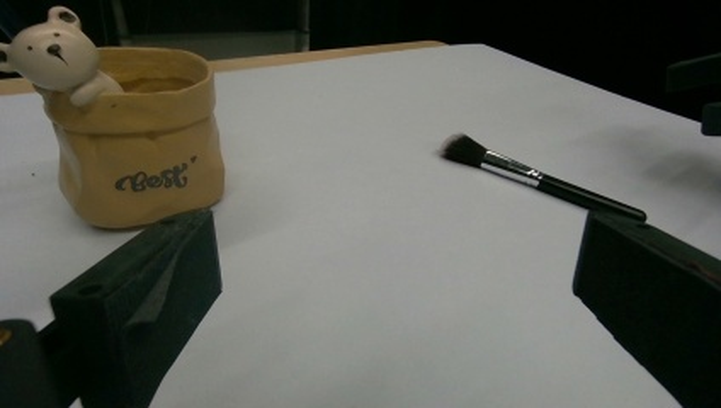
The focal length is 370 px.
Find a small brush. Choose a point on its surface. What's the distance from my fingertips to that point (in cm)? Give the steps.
Where the fingertips would meet: pixel (392, 229), depth ≈ 11.4 cm
Small brush: pixel (465, 152), depth ≈ 29.8 cm
Forward = object depth - fingertip depth = 29.8 - 11.4 = 18.4 cm
Right of the fingertips ≈ 7.4 cm
Down from the fingertips ≈ -5.0 cm
Distance = sqrt(forward^2 + right^2 + down^2) = sqrt(18.4^2 + 7.4^2 + (-5.0)^2) = 20.5 cm
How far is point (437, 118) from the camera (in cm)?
37.3
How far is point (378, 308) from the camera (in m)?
0.182
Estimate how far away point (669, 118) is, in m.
0.458
